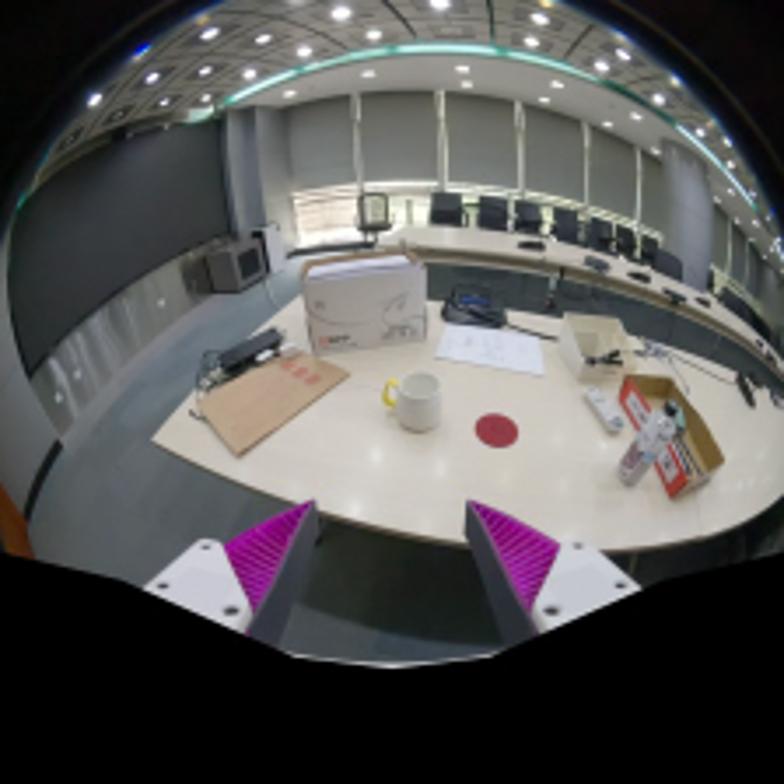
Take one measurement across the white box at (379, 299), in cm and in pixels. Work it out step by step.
Actual span ≈ 31.6 cm
Opposite edges: (304, 308), (426, 294)
Span in pixels = √((426 - 304)² + (308 - 294)²) = 123 px
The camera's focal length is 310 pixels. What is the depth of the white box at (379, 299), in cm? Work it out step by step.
Distance from the camera = focal length × actual span / span in pixels = 310 × 31.6 / 123 = 79.6 cm
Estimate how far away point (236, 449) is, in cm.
55.5
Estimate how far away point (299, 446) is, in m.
0.579
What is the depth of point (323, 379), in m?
0.737
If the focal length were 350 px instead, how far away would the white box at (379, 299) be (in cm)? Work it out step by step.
Distance from the camera = focal length × actual span / span in pixels = 350 × 31.6 / 123 = 89.9 cm
